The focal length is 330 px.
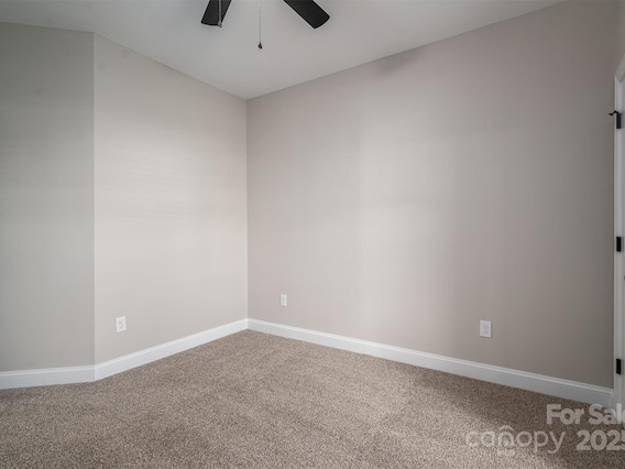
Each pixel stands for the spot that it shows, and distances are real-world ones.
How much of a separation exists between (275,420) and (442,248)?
1.80 metres

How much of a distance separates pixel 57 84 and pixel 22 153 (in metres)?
0.60

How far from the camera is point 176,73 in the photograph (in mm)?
3230

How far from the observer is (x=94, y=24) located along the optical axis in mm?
2494

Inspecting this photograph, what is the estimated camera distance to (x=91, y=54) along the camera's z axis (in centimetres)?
259

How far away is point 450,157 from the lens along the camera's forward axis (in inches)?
107

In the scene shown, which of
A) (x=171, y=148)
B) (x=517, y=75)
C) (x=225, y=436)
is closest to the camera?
(x=225, y=436)

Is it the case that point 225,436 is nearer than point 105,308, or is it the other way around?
point 225,436

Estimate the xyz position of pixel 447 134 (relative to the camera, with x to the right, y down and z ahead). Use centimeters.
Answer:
(109, -81, 272)

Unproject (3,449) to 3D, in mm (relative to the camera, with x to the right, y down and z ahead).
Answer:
(-1652, 1151, 1762)

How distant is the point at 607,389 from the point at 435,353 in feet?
3.54

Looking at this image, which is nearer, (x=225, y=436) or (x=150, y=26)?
(x=225, y=436)

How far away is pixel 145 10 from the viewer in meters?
2.34

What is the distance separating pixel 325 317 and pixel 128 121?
2569mm

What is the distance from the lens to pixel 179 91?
3.26 metres

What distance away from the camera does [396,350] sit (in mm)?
2989

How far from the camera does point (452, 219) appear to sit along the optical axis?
8.87ft

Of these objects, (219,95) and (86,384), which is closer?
(86,384)

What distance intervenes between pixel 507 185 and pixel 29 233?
3598mm

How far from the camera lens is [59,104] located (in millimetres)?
2556

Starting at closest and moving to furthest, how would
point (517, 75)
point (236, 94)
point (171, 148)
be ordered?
1. point (517, 75)
2. point (171, 148)
3. point (236, 94)

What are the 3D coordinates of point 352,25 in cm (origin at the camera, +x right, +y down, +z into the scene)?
(30, -158, 254)

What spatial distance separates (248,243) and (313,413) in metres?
2.26
